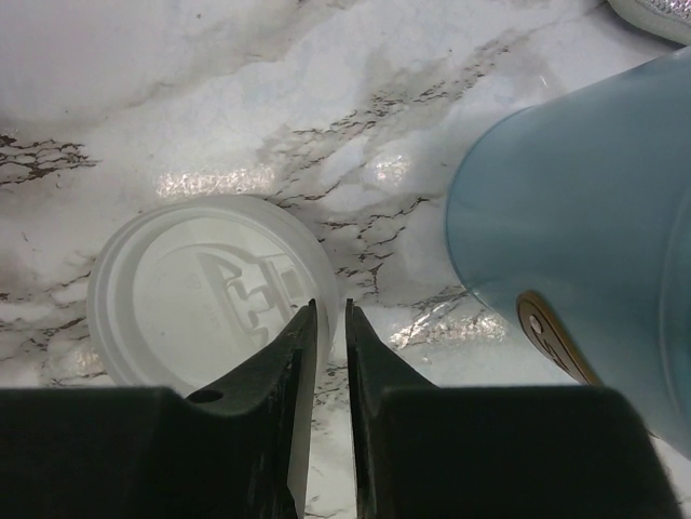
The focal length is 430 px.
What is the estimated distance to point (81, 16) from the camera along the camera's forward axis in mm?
179

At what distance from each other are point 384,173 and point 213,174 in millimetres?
78

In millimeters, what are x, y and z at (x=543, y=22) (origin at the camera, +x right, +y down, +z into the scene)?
(88, -107, 188)

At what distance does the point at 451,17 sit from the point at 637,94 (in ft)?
0.38

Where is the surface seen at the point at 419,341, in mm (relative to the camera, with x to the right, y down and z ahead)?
(35, 39, 210)

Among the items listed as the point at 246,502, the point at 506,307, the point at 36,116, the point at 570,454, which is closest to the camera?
the point at 570,454

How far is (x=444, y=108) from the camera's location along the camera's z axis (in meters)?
0.19

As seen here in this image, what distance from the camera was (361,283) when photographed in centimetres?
20.4

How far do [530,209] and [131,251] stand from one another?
14.4cm

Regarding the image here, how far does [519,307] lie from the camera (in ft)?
0.43

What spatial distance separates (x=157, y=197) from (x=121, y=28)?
0.239 feet

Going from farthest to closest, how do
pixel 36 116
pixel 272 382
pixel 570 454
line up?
pixel 36 116
pixel 272 382
pixel 570 454

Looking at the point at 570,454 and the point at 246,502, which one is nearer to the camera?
the point at 570,454

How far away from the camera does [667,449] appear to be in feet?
0.75

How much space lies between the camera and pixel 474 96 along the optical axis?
0.19m

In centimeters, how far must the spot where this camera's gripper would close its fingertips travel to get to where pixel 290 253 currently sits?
3.4

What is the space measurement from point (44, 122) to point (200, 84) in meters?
0.07

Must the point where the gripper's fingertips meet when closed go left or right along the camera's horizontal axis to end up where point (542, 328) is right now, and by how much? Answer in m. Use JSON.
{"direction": "right", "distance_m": 0.061}

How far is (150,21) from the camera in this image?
0.18 m

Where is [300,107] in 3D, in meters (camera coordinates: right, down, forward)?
(-0.021, -0.069, 0.190)

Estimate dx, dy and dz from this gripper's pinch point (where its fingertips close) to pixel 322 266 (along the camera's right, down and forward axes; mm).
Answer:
(-5, -18, 39)

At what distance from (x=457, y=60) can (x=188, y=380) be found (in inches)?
7.19

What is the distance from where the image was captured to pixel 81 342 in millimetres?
203

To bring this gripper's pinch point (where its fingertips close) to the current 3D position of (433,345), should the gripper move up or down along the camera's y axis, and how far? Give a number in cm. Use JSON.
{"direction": "down", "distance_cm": 2.2}

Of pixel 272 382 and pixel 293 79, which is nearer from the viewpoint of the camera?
pixel 272 382

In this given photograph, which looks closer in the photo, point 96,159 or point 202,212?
point 202,212

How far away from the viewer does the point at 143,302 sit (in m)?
0.17
